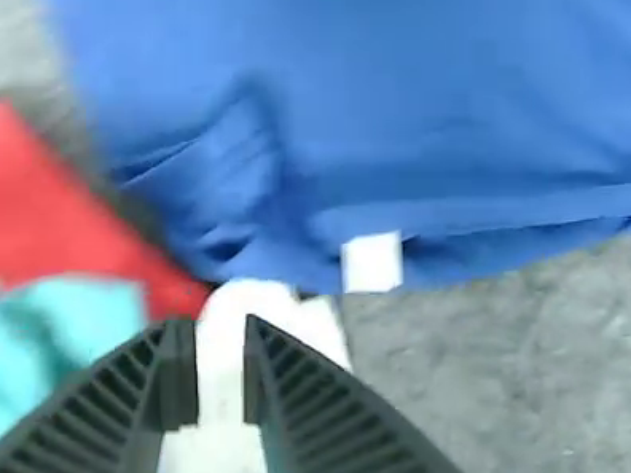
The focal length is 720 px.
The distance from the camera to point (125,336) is 16.8 centimetres.
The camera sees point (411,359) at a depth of 26.1 centimetres.
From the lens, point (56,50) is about 24.2 centimetres away.
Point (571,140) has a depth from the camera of 24.2 centimetres.
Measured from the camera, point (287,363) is 11.8 centimetres away.
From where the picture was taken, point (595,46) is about 24.1 centimetres away.
